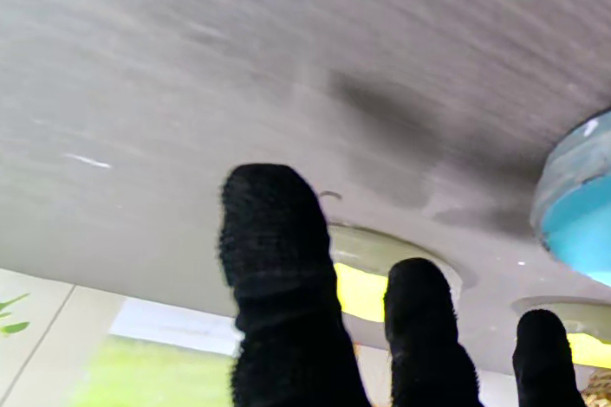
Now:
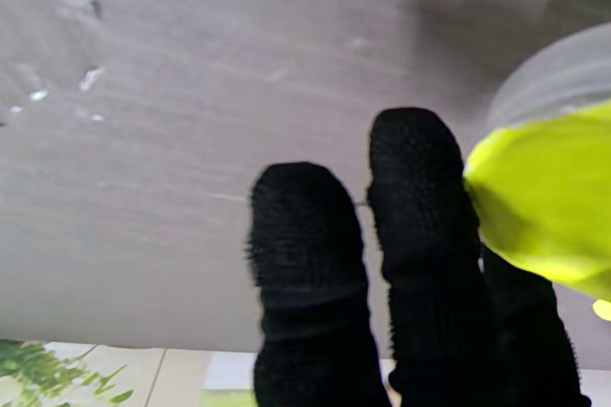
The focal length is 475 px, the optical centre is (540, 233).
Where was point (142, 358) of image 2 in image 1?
[47, 289]
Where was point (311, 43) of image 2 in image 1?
[138, 13]
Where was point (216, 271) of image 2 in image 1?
[102, 228]
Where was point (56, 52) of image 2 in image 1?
out of view
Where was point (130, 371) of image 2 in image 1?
[30, 302]
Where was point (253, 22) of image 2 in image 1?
out of view
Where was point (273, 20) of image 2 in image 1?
out of view
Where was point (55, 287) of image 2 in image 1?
out of view
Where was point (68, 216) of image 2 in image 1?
out of view
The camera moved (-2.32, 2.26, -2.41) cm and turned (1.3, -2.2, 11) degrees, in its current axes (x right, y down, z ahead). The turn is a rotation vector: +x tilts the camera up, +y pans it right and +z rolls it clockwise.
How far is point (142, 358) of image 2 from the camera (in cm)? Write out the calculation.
Match in image 1: (47, 289)
Lens distortion: too large to triangulate
Depth: about 48.3 cm
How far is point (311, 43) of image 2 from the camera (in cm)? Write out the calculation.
Match in image 1: (138, 13)
Lens distortion: too large to triangulate
Depth: about 11.8 cm
